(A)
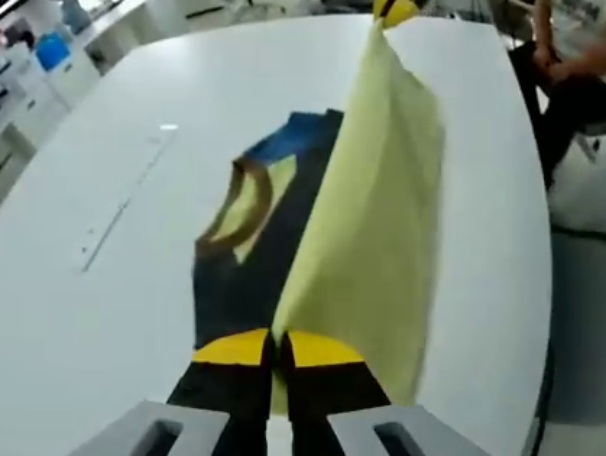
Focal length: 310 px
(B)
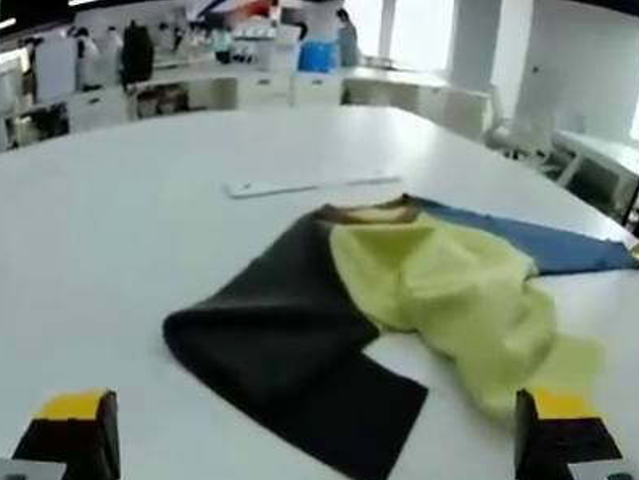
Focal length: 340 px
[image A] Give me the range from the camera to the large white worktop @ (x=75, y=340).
30.9 cm.

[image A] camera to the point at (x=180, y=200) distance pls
39.5 cm.

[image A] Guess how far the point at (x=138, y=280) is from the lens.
34.1 cm.

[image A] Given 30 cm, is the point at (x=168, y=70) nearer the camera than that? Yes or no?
No.

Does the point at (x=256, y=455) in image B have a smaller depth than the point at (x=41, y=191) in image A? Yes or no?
Yes.

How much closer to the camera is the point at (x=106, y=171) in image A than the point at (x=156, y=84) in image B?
144.2 cm.

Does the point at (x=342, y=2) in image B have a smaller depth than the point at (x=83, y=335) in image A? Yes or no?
No.

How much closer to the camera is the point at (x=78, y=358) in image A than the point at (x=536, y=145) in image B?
261.7 cm.

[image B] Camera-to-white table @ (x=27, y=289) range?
27.6 cm.

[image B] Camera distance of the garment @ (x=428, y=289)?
27.5 cm.

